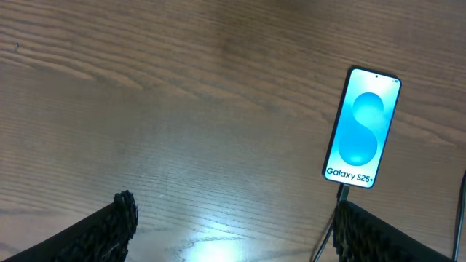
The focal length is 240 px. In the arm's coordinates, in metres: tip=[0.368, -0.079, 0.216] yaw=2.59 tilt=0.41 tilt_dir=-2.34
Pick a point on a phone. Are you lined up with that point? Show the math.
Phone: pixel (373, 86)
Where the gripper would land: (218, 147)
Error right in the image ≈ 0.207 m
Error up in the image ≈ 0.083 m
Image right, in the arm's axes = (cos(yaw), sin(yaw)) = (cos(2.59), sin(2.59)) = (-0.852, 0.524)
Image up, in the arm's axes = (-sin(yaw), cos(yaw)) = (-0.524, -0.852)
Move = error right · image right + error up · image up = 0.207 · (-0.852, 0.524) + 0.083 · (-0.524, -0.852) = (-0.220, 0.038) m
Goal = tip + move = (0.368, -0.079) + (-0.220, 0.038) = (0.148, -0.041) m
Length of the move = √((-0.220)² + 0.038²) = 0.223 m
Lined up (within 0.02 m)? 0.223 ≥ 0.02, so no
